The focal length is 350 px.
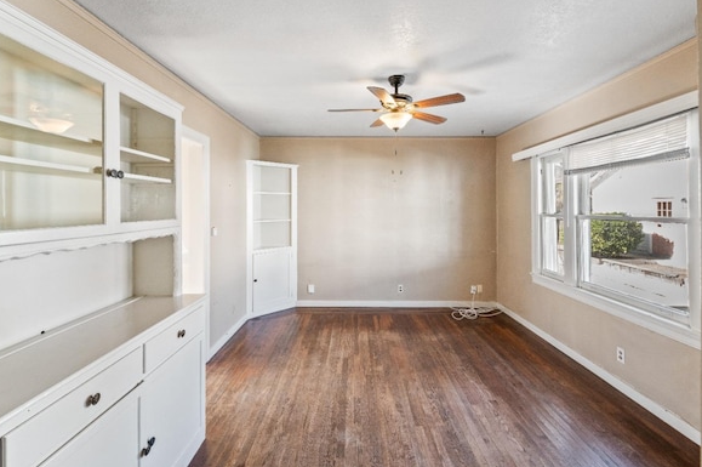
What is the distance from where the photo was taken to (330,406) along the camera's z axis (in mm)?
2661

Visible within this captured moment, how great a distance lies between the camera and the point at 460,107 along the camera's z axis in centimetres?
367

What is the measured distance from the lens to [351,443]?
7.38 ft

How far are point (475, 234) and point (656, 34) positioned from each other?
3.36 m

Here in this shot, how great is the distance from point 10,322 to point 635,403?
387 cm

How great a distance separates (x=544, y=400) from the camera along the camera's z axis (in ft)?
8.86

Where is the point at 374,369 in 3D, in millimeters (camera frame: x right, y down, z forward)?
(217, 1255, 3275)

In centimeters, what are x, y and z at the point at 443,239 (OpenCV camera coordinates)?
(139, 8, 524)

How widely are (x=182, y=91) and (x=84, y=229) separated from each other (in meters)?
1.89

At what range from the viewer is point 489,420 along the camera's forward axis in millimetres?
2470

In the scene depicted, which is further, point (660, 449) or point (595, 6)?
point (660, 449)

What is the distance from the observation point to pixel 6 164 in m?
1.35

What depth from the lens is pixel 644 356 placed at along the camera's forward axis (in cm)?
259

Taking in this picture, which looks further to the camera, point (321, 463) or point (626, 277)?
point (626, 277)

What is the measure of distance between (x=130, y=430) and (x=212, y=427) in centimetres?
99

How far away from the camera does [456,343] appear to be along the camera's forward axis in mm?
3860

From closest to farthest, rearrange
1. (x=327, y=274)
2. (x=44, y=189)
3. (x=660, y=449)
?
(x=44, y=189) → (x=660, y=449) → (x=327, y=274)

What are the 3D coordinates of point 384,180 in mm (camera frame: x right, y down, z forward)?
(517, -812, 5241)

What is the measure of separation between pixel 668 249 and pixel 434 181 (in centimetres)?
303

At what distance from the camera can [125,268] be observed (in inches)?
86.7

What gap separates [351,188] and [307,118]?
1.41 metres

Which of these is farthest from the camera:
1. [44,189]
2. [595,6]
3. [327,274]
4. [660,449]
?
[327,274]

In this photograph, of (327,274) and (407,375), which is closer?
(407,375)
